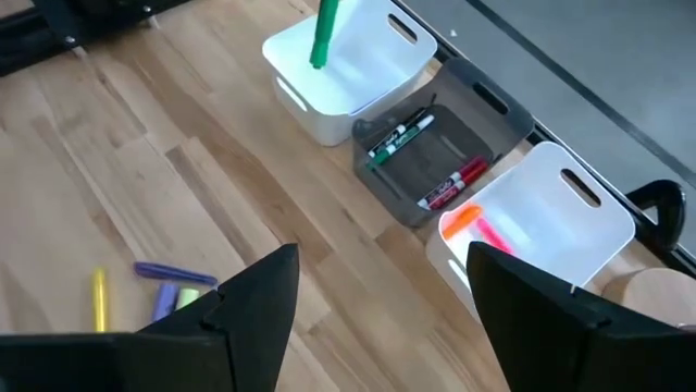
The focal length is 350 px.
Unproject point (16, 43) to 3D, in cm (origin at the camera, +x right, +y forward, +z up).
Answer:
(-44.0, 45.4, 19.8)

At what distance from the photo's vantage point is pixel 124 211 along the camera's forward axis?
1.328ft

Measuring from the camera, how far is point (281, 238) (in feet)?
1.36

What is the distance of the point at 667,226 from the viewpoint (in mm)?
437

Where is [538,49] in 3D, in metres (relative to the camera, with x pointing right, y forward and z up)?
(0.994, 1.892, 0.790)

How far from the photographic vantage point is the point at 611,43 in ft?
6.45

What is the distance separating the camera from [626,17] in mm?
2064

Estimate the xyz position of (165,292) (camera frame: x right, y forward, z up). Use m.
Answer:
(-0.197, 0.364, -0.100)

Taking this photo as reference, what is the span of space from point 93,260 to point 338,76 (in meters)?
0.38

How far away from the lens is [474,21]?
6.400 feet

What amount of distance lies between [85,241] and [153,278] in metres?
0.09

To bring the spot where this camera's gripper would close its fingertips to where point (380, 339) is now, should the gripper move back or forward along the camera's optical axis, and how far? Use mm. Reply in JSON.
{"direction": "forward", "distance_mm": 272}

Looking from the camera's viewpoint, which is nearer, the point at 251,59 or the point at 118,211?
the point at 118,211

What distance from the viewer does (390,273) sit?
1.348 feet

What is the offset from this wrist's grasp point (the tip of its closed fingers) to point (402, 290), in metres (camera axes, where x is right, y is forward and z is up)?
(0.045, 0.296, -0.090)

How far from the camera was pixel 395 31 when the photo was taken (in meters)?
0.50

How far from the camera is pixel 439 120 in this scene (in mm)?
501

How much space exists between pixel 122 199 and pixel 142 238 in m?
0.06

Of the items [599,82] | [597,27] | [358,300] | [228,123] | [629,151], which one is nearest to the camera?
[358,300]

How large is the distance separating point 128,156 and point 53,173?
8.3cm

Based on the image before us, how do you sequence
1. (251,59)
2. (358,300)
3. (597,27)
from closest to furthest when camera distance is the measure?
(358,300)
(251,59)
(597,27)

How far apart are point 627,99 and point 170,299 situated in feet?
7.34

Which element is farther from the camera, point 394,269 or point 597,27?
point 597,27

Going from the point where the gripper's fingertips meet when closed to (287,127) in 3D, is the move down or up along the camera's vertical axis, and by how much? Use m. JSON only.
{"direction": "up", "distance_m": 0.110}

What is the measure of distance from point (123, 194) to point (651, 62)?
2.57 metres

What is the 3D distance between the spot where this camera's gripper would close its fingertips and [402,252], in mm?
321

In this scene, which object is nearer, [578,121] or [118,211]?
[118,211]
